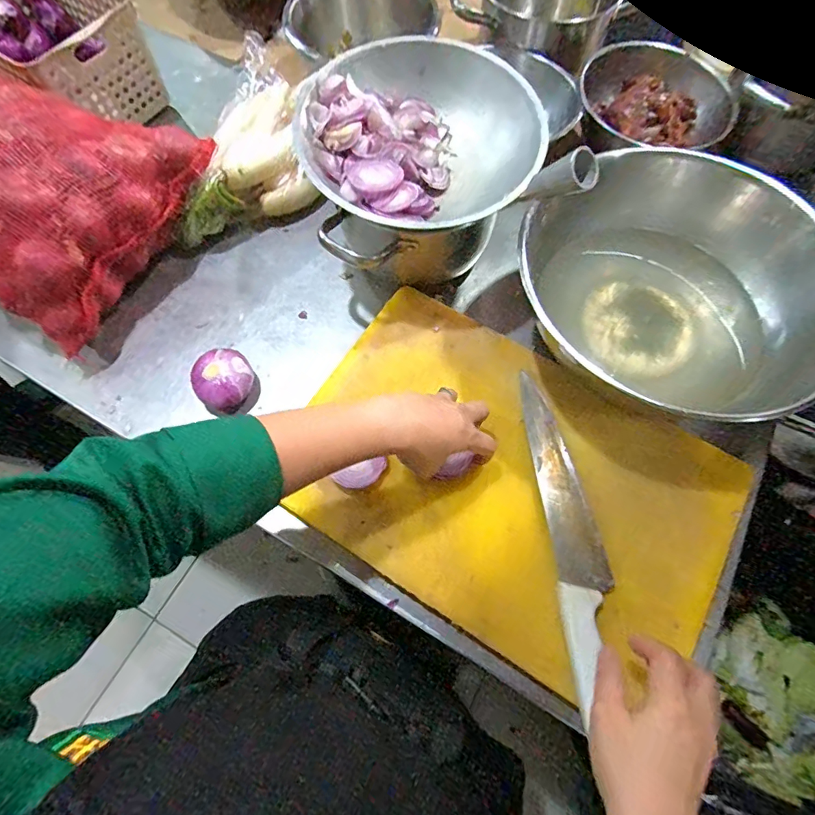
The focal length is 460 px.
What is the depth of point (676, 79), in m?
0.643
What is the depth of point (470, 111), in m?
0.485
